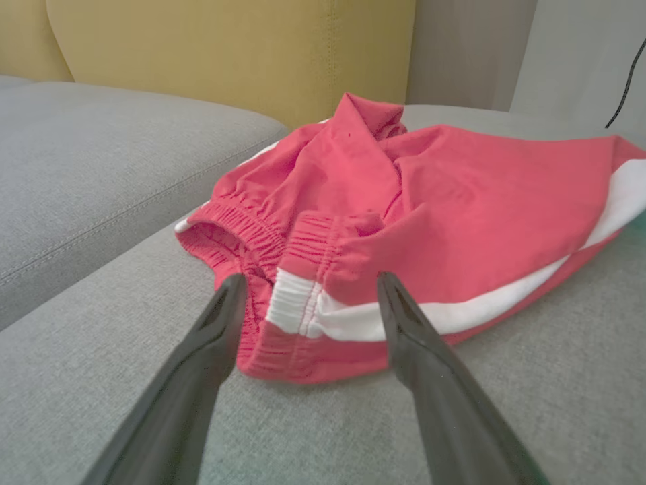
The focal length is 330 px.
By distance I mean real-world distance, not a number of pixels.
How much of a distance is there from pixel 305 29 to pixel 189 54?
323mm

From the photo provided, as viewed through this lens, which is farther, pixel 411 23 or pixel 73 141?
pixel 411 23

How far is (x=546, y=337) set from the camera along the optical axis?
0.518 ft

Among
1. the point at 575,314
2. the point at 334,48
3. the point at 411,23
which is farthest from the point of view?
the point at 411,23

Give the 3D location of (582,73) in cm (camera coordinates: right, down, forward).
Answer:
(62.8, -41.0, 81.1)

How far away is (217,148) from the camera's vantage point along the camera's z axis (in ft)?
1.573

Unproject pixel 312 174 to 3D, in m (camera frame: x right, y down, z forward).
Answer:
(-0.007, -0.047, 0.228)

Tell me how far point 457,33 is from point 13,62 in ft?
6.108

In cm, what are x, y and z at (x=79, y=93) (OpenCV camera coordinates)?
(-61.3, -37.8, 80.4)

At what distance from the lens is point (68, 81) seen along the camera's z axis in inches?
46.53

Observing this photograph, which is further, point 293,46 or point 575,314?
point 293,46

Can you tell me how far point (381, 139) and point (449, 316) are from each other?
0.161 metres

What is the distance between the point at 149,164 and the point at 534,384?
18.09 inches

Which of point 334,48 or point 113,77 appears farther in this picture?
point 113,77

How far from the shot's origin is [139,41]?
2.635 ft

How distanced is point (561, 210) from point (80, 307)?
0.974 feet

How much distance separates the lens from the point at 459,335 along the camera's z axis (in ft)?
0.498

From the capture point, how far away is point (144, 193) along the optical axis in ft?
1.293

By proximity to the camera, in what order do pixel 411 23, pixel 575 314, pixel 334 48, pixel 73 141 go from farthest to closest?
pixel 411 23, pixel 334 48, pixel 73 141, pixel 575 314

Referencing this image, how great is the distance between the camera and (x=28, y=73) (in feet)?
4.399

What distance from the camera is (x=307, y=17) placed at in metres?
0.522

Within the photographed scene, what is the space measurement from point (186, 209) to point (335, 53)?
0.352m

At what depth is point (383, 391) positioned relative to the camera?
139mm
